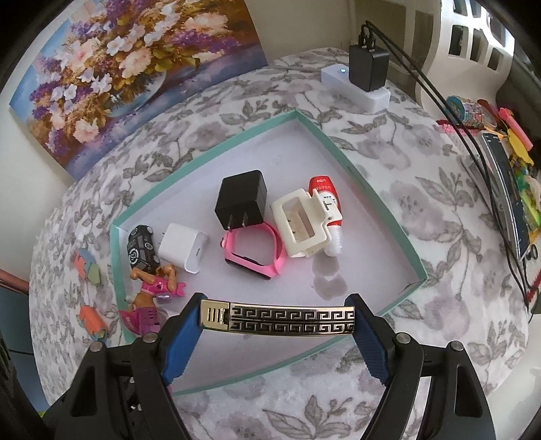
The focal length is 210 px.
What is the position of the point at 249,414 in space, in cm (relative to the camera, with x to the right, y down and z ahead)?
(-2.5, 17.3, 14.9)

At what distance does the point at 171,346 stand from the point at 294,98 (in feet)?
1.101

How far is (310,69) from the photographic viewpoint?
0.297 metres

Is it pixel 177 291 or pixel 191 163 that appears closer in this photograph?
pixel 177 291

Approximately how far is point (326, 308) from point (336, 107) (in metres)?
0.277

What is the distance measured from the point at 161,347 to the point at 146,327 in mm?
118

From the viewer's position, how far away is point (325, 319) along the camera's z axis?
9.2 centimetres

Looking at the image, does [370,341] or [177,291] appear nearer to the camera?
[370,341]

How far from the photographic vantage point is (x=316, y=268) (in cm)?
18.3

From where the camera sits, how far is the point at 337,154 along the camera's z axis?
192 mm

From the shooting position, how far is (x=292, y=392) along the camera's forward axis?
5.97 inches

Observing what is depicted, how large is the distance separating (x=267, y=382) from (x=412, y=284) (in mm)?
158

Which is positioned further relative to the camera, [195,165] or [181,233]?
[195,165]

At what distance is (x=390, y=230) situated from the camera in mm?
167

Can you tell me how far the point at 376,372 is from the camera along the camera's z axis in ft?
0.205

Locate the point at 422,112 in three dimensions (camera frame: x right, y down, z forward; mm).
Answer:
(234, -198, 221)

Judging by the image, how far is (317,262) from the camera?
0.605 ft
